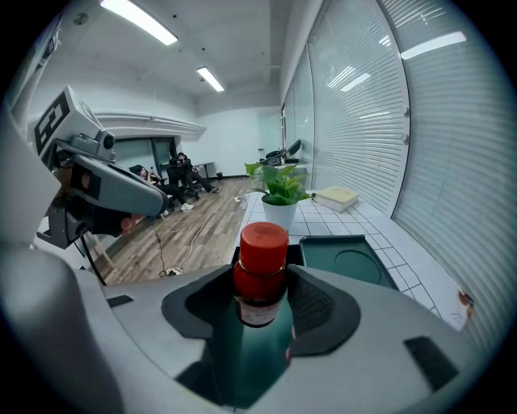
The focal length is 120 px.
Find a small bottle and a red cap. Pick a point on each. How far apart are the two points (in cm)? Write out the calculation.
Small bottle: at (259, 271), depth: about 8.3 cm
Red cap: at (264, 242), depth: about 8.0 cm
Offset across the image: about 2.3 cm
Depth offset = 8.3 - 8.0 = 0.3 cm
Total distance = sqrt(offset across the image^2 + depth offset^2) = sqrt(2.3^2 + 0.3^2) = 2.3 cm
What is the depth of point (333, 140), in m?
0.848
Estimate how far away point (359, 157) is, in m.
0.573
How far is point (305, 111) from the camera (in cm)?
134.8
